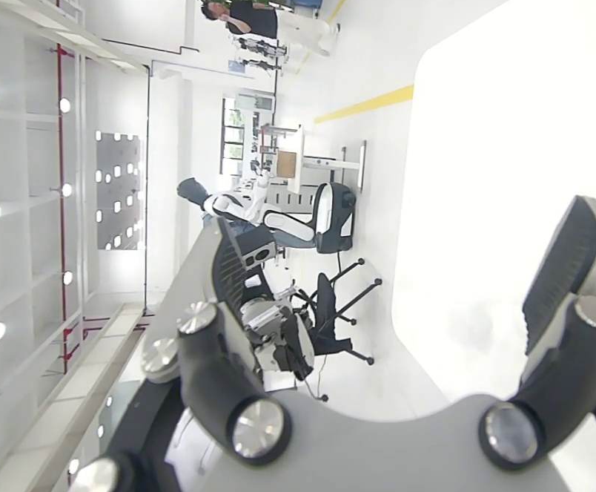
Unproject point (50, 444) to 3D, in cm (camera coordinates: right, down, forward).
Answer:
(-296.1, 241.9, 568.8)

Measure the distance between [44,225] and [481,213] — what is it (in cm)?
692.3

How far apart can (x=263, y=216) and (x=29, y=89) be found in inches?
181.29

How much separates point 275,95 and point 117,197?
133.57 inches

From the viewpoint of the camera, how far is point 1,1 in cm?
459.6

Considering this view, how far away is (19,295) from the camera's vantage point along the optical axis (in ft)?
19.02

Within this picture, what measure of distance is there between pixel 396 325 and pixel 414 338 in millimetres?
90

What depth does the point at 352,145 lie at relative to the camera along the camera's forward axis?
3257mm

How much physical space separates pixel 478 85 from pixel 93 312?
7986 millimetres

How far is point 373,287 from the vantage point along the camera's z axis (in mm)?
2549

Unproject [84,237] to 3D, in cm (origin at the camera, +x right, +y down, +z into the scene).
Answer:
(-342.4, -26.5, 686.5)

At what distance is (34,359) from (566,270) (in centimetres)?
723.9

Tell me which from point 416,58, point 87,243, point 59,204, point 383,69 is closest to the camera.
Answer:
point 416,58

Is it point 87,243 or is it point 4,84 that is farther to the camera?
point 87,243

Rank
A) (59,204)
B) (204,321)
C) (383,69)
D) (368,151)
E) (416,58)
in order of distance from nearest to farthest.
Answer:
(204,321), (416,58), (383,69), (368,151), (59,204)

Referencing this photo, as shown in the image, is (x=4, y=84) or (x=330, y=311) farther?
(x=4, y=84)

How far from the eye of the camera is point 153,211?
278.79 inches

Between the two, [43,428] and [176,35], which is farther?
[176,35]

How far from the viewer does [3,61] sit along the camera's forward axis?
5.18 meters

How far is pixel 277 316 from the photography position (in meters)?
0.43

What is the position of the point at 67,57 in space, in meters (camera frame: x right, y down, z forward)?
(-3.638, -3.179, 6.263)

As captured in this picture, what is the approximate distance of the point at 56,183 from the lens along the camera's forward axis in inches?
248.28

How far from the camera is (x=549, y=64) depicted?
10.95 inches
